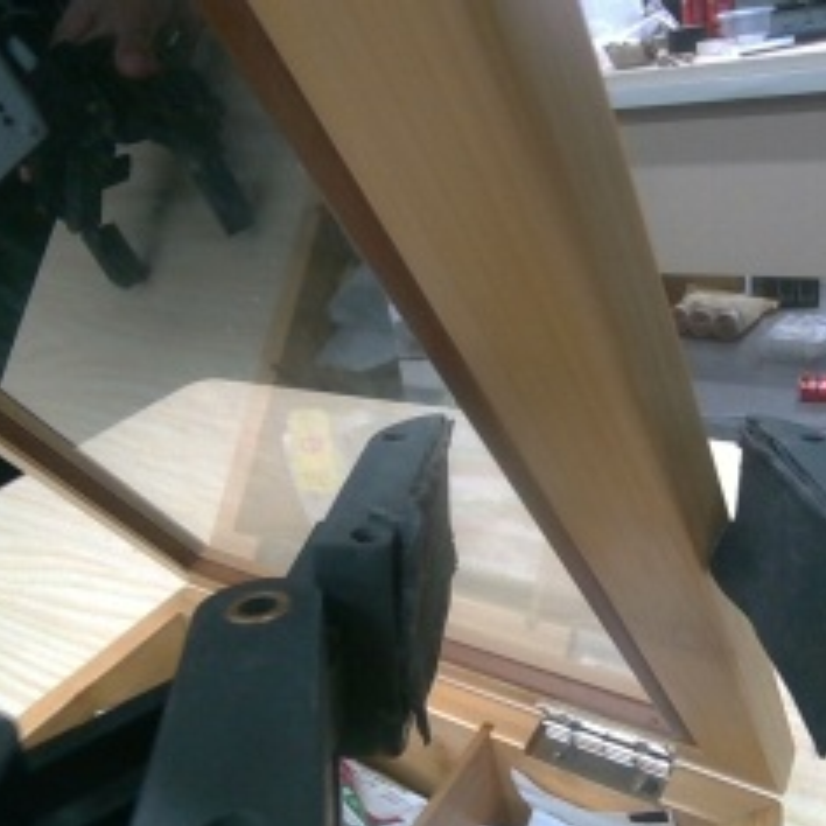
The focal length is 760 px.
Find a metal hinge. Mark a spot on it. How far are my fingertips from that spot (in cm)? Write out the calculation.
Where the fingertips would meet: at (583, 464), depth ≈ 11.2 cm
Metal hinge: at (603, 754), depth ≈ 20.3 cm
Forward = object depth - fingertip depth = 20.3 - 11.2 = 9.1 cm
Right of the fingertips ≈ 1.3 cm
Down from the fingertips ≈ 8.3 cm
Straight-line distance = √(forward² + right² + down²) = √(9.1² + 1.3² + 8.3²) = 12.4 cm
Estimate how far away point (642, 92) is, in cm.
144.0
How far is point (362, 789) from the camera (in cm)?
21.9
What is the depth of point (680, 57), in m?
1.52
